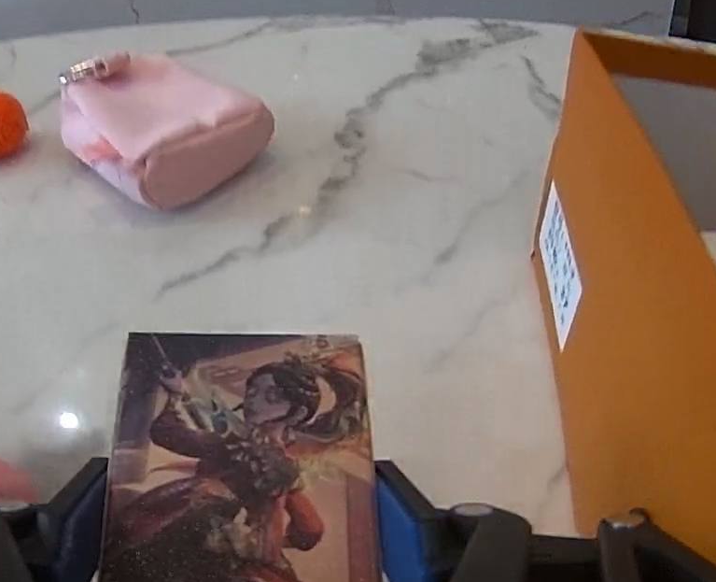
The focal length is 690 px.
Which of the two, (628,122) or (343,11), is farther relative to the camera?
(343,11)

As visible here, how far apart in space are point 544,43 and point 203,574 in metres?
0.54

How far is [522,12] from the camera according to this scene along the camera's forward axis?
1.56m

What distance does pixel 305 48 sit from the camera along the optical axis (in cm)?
52.1

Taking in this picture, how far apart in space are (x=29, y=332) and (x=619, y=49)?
281 mm

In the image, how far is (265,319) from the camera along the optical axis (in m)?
0.30

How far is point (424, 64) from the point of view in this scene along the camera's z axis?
50.0cm

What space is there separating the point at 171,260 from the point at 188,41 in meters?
0.28

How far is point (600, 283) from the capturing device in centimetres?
22.9

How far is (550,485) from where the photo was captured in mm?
243

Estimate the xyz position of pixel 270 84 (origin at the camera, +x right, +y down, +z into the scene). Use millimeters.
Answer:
(-58, -144, 472)

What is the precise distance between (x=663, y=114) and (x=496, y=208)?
11.4 cm

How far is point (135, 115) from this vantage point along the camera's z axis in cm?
35.3

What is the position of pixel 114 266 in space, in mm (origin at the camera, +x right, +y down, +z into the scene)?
(-117, -12, 324)

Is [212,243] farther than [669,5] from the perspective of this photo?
No

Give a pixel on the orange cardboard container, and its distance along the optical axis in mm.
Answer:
(667, 410), 166 mm

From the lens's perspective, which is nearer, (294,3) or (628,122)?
(628,122)

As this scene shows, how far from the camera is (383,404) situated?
26.9 cm
